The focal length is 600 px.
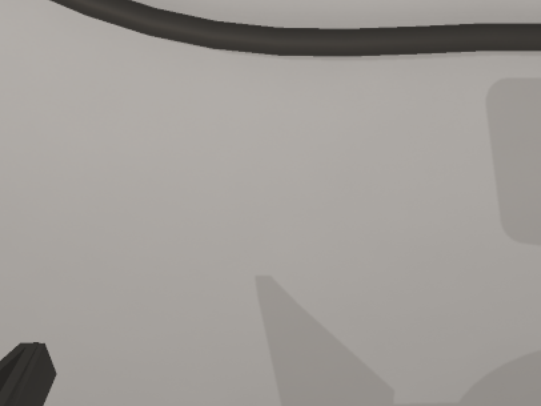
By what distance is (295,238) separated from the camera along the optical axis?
19.4 cm

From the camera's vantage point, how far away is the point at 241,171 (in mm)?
178

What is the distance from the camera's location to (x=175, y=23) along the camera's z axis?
14.2 cm

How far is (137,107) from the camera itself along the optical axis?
16.6 cm

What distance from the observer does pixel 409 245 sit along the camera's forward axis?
0.19 m

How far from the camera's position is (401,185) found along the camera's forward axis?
0.18 meters

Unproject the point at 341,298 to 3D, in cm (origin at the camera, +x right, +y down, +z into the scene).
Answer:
(2.5, 3.3, 21.1)

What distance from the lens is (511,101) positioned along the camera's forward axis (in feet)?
0.52

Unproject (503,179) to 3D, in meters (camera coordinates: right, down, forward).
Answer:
(0.070, -0.007, 0.174)

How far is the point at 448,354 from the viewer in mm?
228

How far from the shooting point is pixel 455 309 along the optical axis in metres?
0.21
